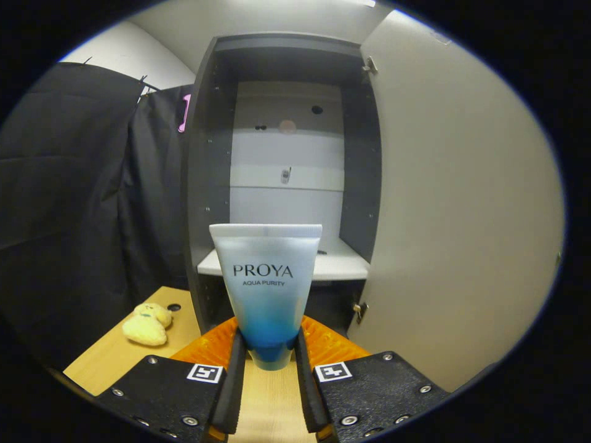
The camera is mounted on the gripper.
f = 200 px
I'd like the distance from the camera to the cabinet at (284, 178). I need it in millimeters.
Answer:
577
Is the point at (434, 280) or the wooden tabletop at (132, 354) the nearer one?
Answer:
point at (434, 280)
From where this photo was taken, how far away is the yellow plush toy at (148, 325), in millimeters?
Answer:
360
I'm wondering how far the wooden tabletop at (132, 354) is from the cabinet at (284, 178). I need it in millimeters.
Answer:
750
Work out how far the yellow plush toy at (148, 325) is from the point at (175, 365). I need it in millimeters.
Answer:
515
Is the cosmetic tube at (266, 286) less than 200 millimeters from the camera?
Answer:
Yes
